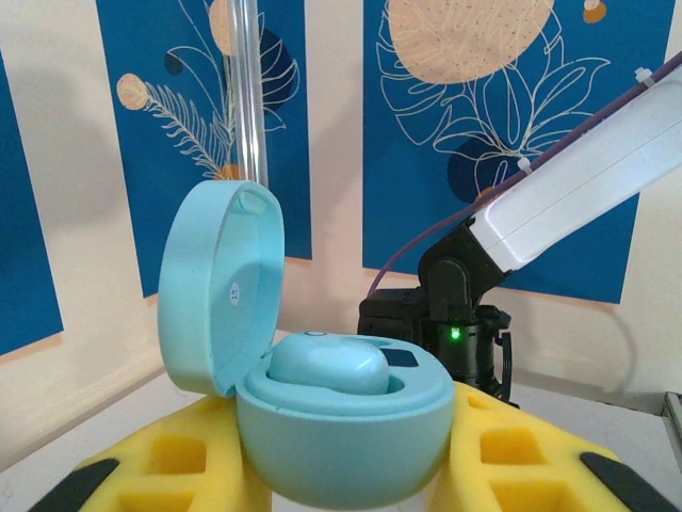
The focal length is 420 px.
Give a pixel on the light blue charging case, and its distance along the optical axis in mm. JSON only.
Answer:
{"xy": [341, 433], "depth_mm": 67}

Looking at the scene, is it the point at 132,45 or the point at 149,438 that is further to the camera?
the point at 132,45

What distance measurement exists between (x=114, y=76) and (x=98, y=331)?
36.0 centimetres

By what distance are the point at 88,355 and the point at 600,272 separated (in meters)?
0.75

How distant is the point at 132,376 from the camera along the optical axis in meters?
0.66

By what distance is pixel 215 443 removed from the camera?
2.87 inches

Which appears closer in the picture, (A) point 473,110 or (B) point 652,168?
(B) point 652,168

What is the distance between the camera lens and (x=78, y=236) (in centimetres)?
55.8

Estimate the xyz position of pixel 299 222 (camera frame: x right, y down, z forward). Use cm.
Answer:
(-8.3, -6.6, 84.0)

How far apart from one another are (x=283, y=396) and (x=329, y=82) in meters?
0.74

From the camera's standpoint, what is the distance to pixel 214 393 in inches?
3.24

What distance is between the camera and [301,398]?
7.0 centimetres

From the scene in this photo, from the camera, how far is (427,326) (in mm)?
392

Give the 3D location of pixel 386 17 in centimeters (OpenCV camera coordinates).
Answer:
(7.2, -38.1, 66.7)

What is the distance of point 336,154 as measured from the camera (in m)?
0.77

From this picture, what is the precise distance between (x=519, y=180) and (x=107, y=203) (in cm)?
54.0

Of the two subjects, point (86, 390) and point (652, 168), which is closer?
point (652, 168)

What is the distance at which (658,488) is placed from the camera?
0.45m
